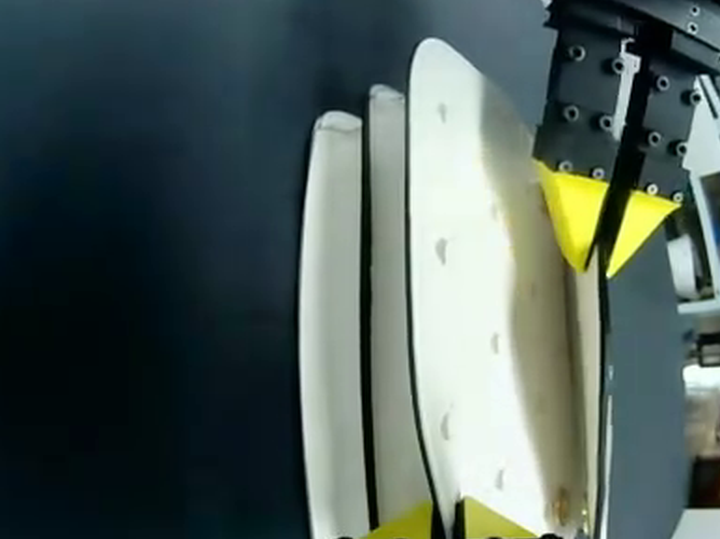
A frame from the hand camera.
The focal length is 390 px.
What's the z-distance of the spot at (655, 68) from the camera?
a: 0.096 metres
b: 0.026 metres
c: 0.050 metres
=> a
The spot at (577, 234) vs the spot at (433, 280), which is nearer the lens?
a: the spot at (577, 234)
b: the spot at (433, 280)
=> b
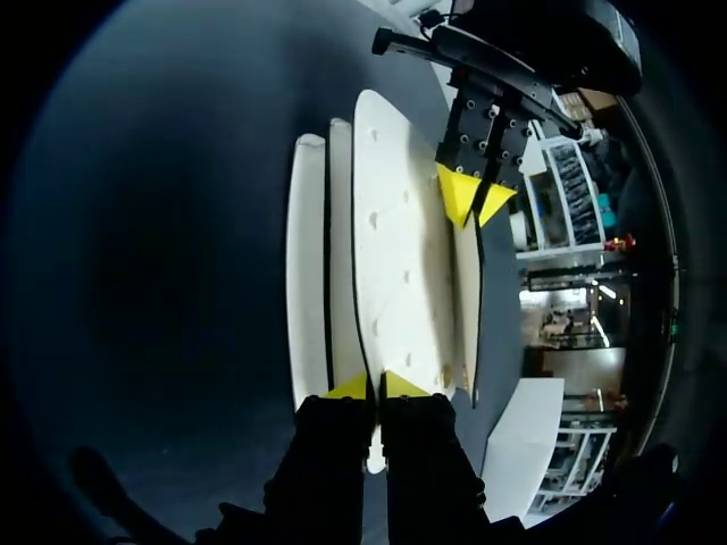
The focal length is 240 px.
What's the z-distance of the spot at (539, 374) from the camera?
a: 4.904 metres
b: 3.141 metres
=> b
The spot at (216, 330) vs the spot at (544, 179), which is nearer the lens?
a: the spot at (544, 179)
b: the spot at (216, 330)
=> b
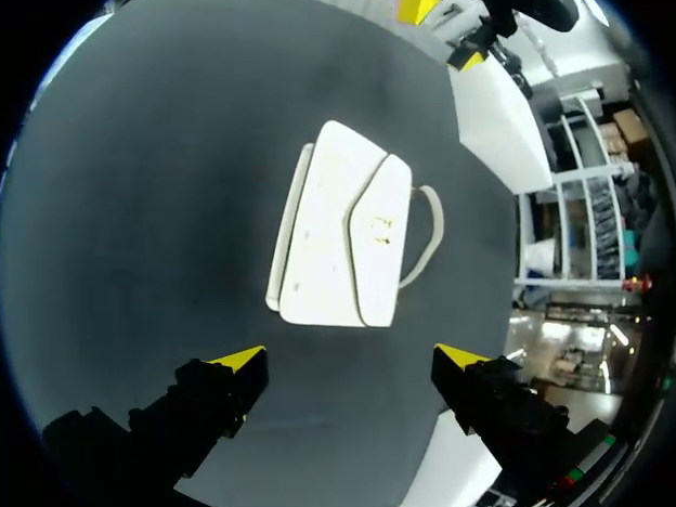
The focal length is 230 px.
What's the z-distance of the spot at (530, 354) from the camera?
a: 2.520 metres
b: 4.028 metres
c: 6.439 metres
=> a
The spot at (379, 460) vs the spot at (293, 288), which is nearer the lens?
a: the spot at (379, 460)
b: the spot at (293, 288)
=> b
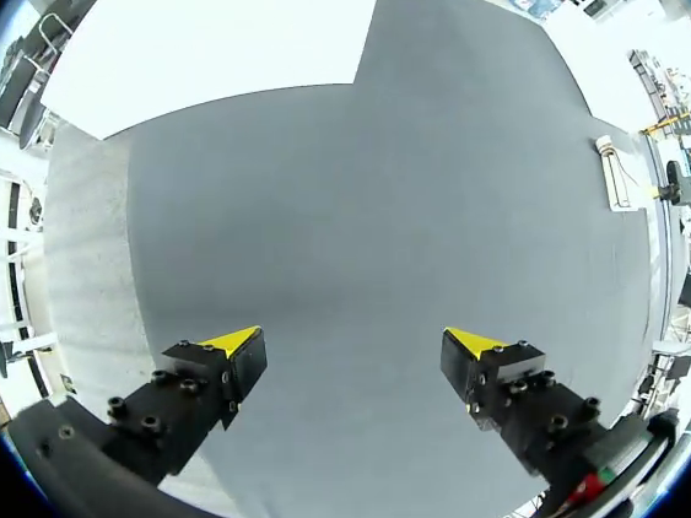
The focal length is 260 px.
What's the z-distance of the spot at (322, 263) from the camera?
a: 0.482 metres
b: 0.146 metres
c: 0.265 metres
d: 0.876 metres
=> c
The spot at (480, 79) vs the spot at (171, 197), which is nearer the lens?
a: the spot at (171, 197)
b: the spot at (480, 79)
=> a
